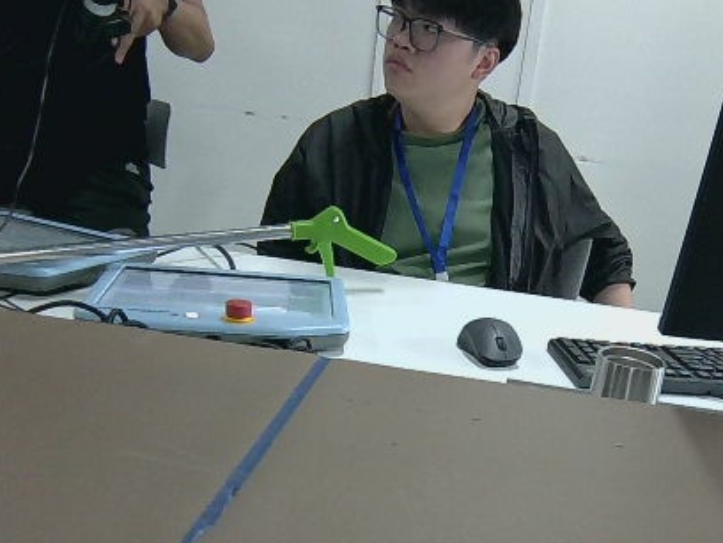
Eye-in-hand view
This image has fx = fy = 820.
A gripper closing on the mouse needs an opening of about 78 mm.
